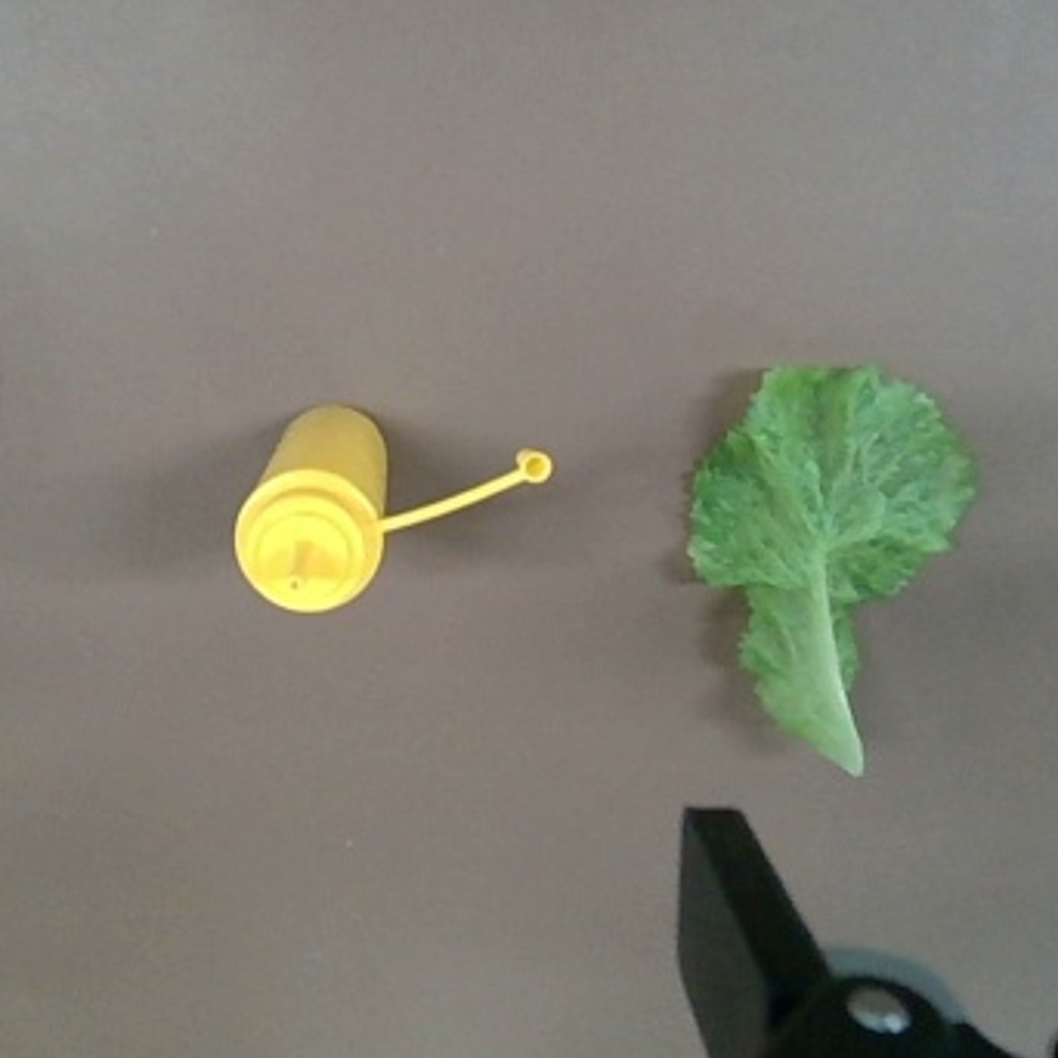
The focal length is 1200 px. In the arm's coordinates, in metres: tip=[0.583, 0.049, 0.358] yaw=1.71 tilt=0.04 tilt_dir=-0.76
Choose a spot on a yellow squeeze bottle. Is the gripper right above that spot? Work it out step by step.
Yellow squeeze bottle: at (310, 524)
Spot straight below the gripper: (409, 422)
Offset right in the image ≈ -0.027 m
Offset up in the image ≈ -0.009 m
Image right, in the arm's axes = (cos(yaw), sin(yaw)) = (cos(1.71), sin(1.71)) = (-0.139, 0.990)
Image up, in the arm's axes = (-sin(yaw), cos(yaw)) = (-0.990, -0.139)
Move = offset right × image right + offset up × image up = -0.027 × (-0.139, 0.990) + (-0.009) × (-0.990, -0.139) = (0.013, -0.025) m
Goal = tip + move = (0.583, 0.049) + (0.013, -0.025) = (0.596, 0.024) m
Length of the move = √(0.013² + (-0.025)²) = 0.028 m
Lined up (within 0.02 m)? 0.028 ≥ 0.02, so no
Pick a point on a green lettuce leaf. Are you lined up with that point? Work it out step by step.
Green lettuce leaf: at (839, 484)
Spot straight below the gripper: (409, 422)
Offset right in the image ≈ 0.181 m
Offset up in the image ≈ -0.025 m
Image right, in the arm's axes = (cos(yaw), sin(yaw)) = (cos(1.71), sin(1.71)) = (-0.139, 0.990)
Image up, in the arm's axes = (-sin(yaw), cos(yaw)) = (-0.990, -0.139)
Move = offset right × image right + offset up × image up = 0.181 × (-0.139, 0.990) + (-0.025) × (-0.990, -0.139) = (0.000, 0.183) m
Goal = tip + move = (0.583, 0.049) + (0.000, 0.183) = (0.583, 0.232) m
Length of the move = √(0.000² + 0.183²) = 0.183 m
Lined up (within 0.02 m)? 0.183 ≥ 0.02, so no
